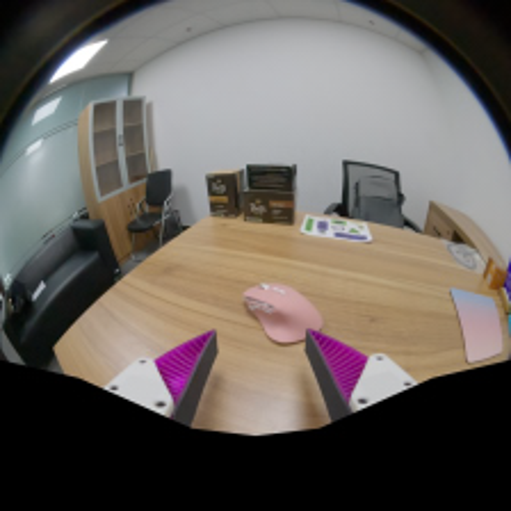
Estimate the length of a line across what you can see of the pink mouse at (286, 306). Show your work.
Physical size ≈ 6.6 cm
Edge pixels: (263, 324), (301, 296)
Size in pixels = sqrt((301 - 263)^2 + (324 - 296)^2) = 47 px
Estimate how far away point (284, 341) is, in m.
0.24
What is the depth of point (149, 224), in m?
1.73
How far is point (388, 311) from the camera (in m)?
0.27
